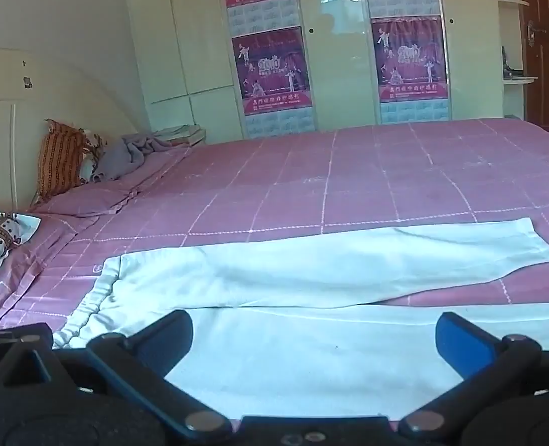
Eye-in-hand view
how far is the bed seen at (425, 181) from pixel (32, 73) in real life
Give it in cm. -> Straight line: 145.8 cm.
